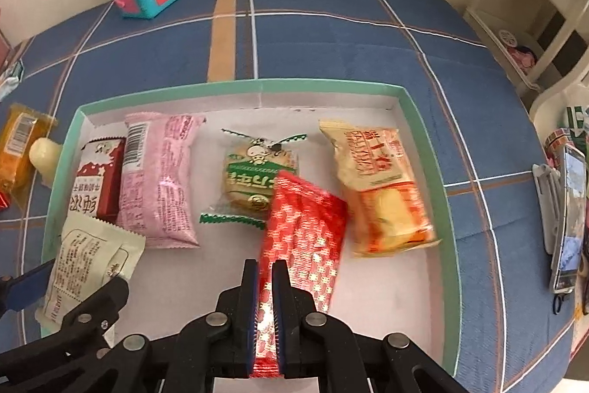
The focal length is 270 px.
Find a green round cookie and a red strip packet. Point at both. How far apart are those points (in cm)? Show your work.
Green round cookie: pixel (257, 177), depth: about 17.2 cm
Red strip packet: pixel (301, 237), depth: about 15.4 cm
Offset in the image plane: about 4.4 cm
Depth offset = 17.2 - 15.4 = 1.8 cm
Total distance = sqrt(offset in the image plane^2 + depth offset^2) = sqrt(4.4^2 + 1.8^2) = 4.8 cm
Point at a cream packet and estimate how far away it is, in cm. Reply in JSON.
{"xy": [91, 264], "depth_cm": 13.4}
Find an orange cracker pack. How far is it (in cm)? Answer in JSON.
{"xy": [382, 190], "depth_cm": 15.6}
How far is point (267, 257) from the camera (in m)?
0.143
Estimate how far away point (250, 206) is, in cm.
16.7
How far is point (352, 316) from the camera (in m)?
0.160
